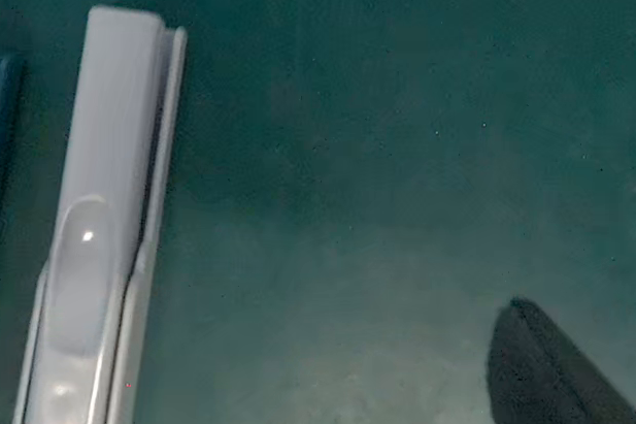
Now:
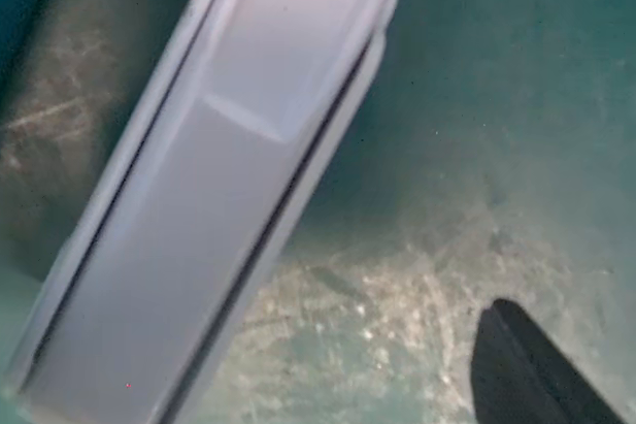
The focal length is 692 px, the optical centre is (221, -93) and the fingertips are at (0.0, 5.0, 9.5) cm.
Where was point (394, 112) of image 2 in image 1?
[196, 324]
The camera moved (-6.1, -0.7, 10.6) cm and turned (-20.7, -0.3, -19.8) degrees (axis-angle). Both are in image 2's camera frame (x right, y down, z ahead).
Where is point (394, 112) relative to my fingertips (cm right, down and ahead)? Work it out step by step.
Match in image 1: (196, 324)
Lens distortion: small
Without the rotation = (196, 324) rotated by (20.7, 0.3, 19.8) degrees = (120, 11)
Shift in x = 120 - 394 = -274 px
Pixels from centre = 120 - 221 = -101 px
Depth = (focal length * move right - pixels from centre * move ahead) / shift = (692 * (-6.1) - (-101) * 10.6) / (-274) = (-4221.2 - (-1070.6)) / (-274) = -3150.6 / (-274) = 11.5 cm
Right of the camera: about 2.9 cm
Down from the camera: about 3.2 cm
Offset = (right, down, depth) - fingertips = (2.9, 3.2, 11.5) - (0.0, 5.0, 9.5) = (2.9, -1.8, 2.0) cm
Is that point where the fingertips would close? no
